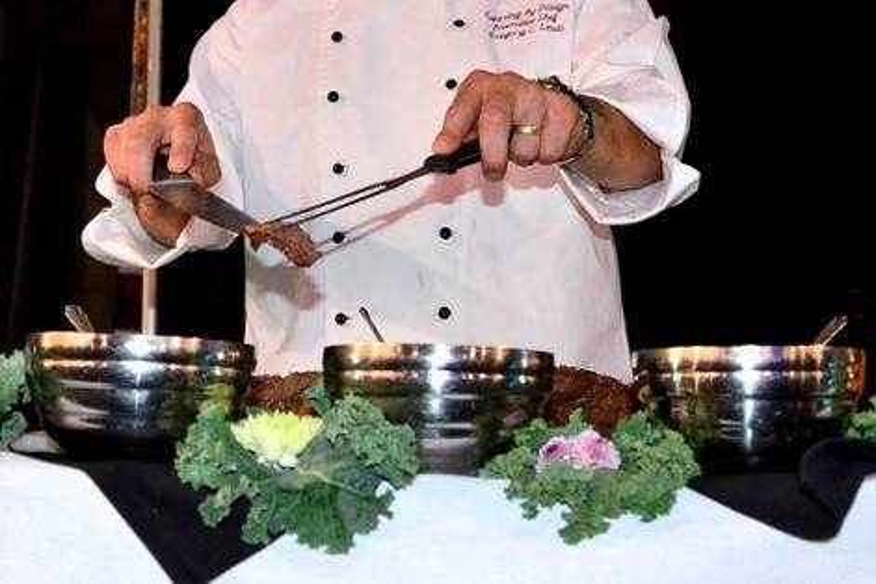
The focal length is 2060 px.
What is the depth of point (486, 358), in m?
2.298
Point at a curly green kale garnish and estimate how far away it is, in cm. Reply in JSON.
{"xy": [307, 484], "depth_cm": 216.0}
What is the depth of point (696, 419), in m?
2.376
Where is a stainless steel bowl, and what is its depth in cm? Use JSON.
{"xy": [447, 395], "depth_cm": 228.9}
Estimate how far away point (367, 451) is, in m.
2.182
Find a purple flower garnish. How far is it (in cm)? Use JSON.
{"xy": [579, 452], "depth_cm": 225.8}
